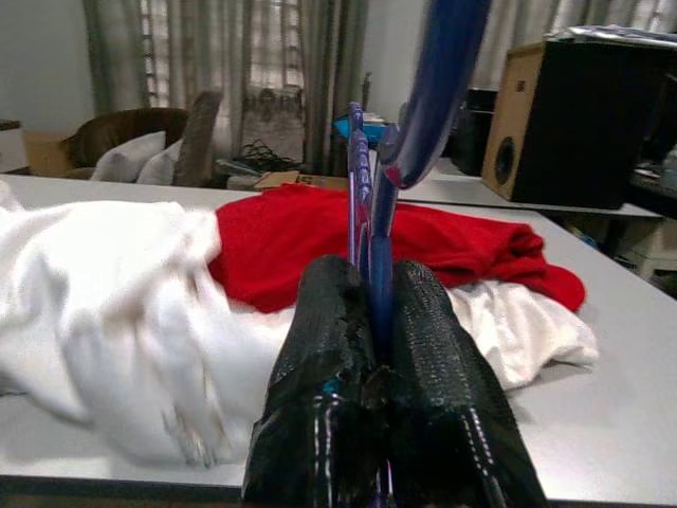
Input: Estimate depth: the point at <328, 232>.
Output: 380 mm
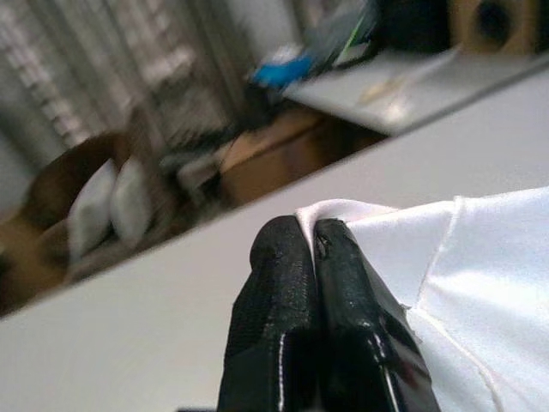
Input: Estimate depth: the point at <307, 266>.
Output: 73 mm
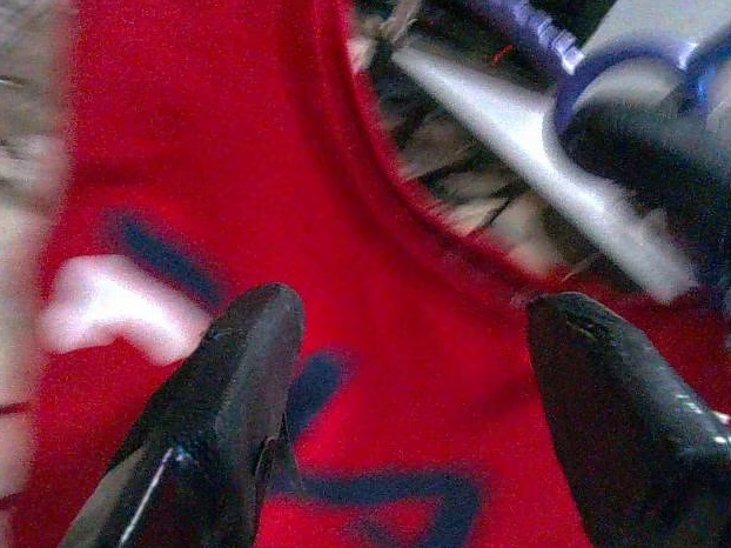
Input: Estimate depth: the point at <232, 389>.
Output: 64 mm
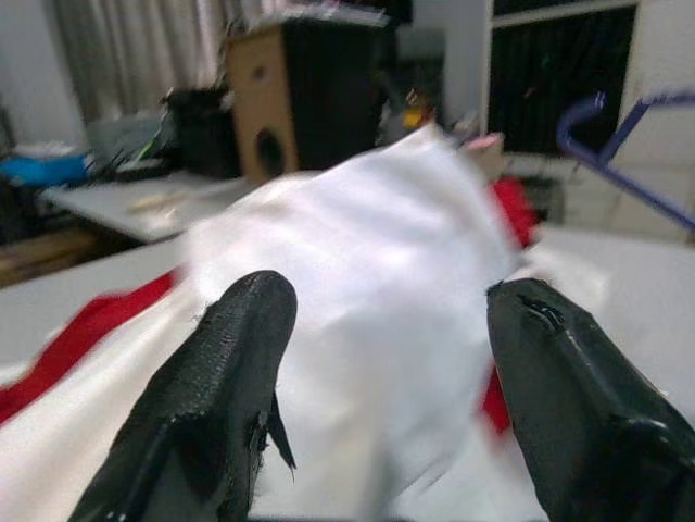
Input: Estimate depth: the point at <223, 306>.
Output: 82 mm
